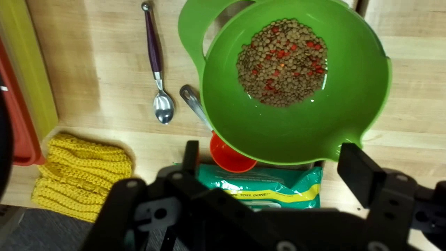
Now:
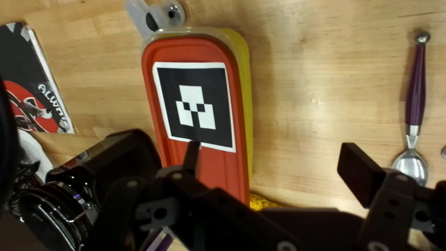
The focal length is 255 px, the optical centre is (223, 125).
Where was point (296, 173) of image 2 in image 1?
[95, 113]
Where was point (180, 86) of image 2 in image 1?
out of view
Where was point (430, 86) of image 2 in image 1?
[163, 44]
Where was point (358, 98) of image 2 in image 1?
[122, 50]
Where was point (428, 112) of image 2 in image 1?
[166, 63]
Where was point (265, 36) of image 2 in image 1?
out of view
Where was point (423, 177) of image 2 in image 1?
[170, 110]
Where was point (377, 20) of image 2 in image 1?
out of view
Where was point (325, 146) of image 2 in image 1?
[110, 89]
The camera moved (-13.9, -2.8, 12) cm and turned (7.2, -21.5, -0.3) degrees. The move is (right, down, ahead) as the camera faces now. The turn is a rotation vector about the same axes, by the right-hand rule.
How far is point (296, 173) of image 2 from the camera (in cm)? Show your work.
In image 1: (95, 113)
Lens distortion: small
With the camera's turn undone = (95, 113) rotated by (-7.2, 21.5, 0.3) degrees = (200, 145)
Parallax in x = 200 - 296 = -96 px
Pixels from centre = 200 - 223 = -23 px
Depth = (focal length * move right - pixels from centre * move ahead) / parallax = (255 * (-13.9) - (-23) * 12) / (-96) = (-3544.5 - (-276)) / (-96) = -3268.5 / (-96) = 34.0 cm
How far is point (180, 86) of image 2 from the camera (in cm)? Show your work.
In image 1: out of view, so can't triangulate
Depth ≈ 27.1 cm
